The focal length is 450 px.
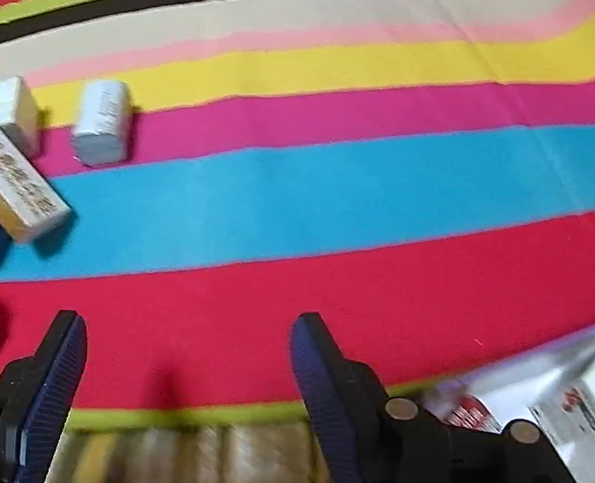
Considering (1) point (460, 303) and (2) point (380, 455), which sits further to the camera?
(1) point (460, 303)

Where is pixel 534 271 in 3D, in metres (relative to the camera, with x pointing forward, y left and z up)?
(0.203, -0.121, -0.017)

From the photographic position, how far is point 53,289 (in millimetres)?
187

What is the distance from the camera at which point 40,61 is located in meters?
0.277

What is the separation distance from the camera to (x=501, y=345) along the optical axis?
0.604 ft

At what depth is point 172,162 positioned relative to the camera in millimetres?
227

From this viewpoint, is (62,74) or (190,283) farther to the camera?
(62,74)

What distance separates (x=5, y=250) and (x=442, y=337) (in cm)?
21.6

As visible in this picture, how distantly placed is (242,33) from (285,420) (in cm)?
25.0

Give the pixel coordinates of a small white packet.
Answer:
(103, 126)

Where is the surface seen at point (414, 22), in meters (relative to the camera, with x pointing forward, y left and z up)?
(0.304, -0.098, 0.160)

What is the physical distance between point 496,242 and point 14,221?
0.231 meters

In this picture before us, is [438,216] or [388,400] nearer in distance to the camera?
[388,400]

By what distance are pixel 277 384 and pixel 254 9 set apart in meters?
0.270

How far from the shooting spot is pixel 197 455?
150 mm

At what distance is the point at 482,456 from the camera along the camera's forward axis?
0.250 feet

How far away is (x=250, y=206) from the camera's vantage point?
21.5 centimetres

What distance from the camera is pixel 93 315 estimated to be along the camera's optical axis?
0.597 ft
